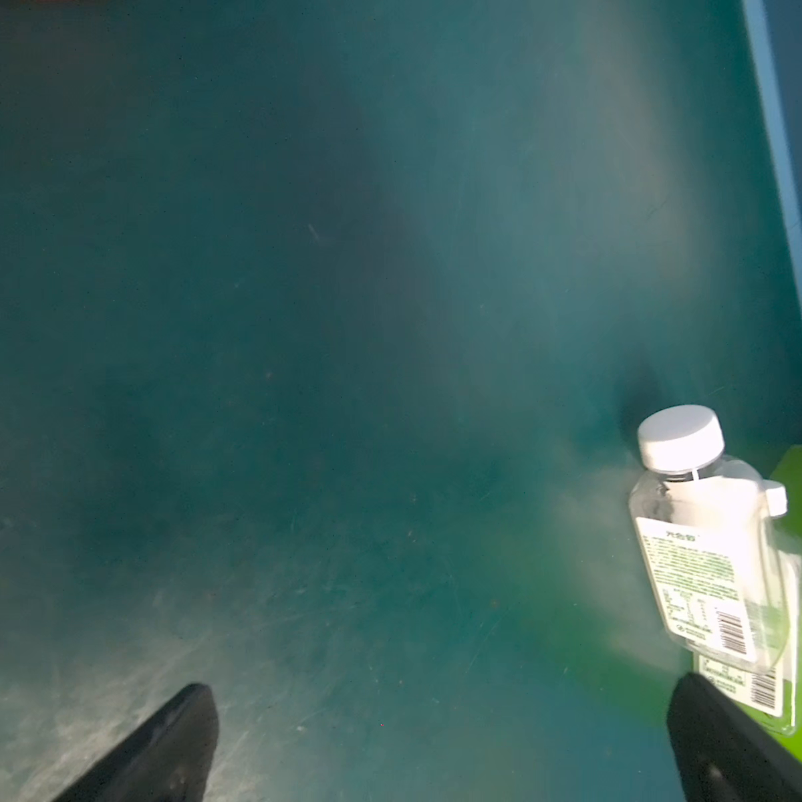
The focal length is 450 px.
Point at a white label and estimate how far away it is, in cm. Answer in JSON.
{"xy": [686, 553], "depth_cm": 25.5}
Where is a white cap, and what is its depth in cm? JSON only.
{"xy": [682, 438], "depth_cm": 24.1}
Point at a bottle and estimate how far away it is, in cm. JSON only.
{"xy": [699, 499], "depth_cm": 24.7}
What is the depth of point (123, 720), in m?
0.128
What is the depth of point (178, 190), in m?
0.131
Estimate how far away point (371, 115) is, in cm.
16.5
